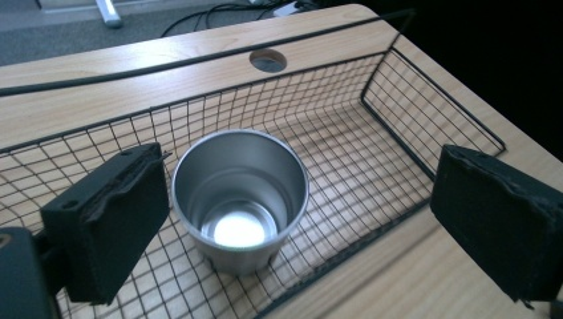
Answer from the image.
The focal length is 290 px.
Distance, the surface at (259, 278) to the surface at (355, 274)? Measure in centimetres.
Best guess: 8 cm.
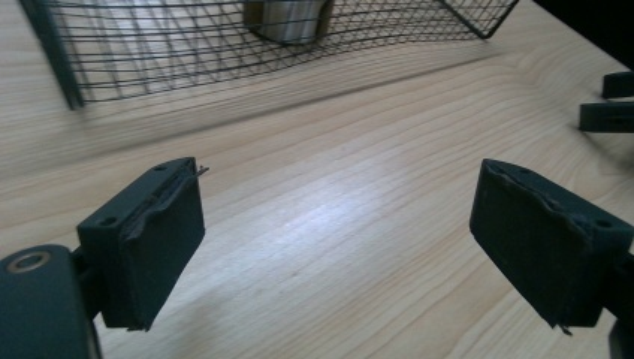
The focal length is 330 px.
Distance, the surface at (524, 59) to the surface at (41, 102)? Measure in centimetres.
Best guess: 41 cm.
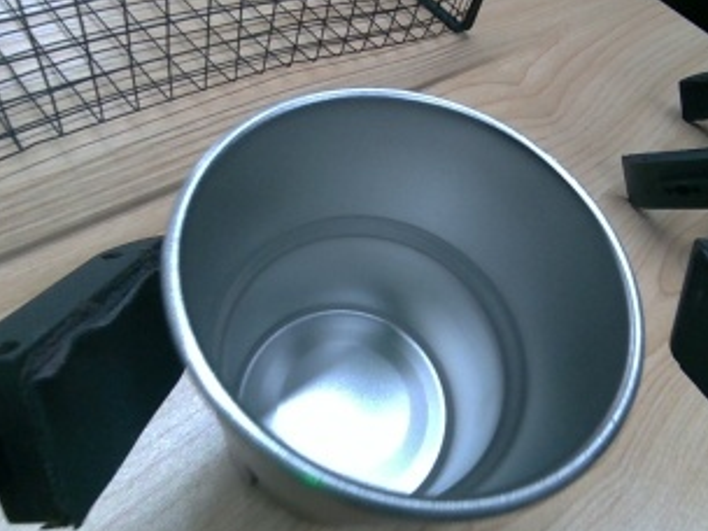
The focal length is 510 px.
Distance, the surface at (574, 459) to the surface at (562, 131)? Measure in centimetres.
Best guess: 21 cm.
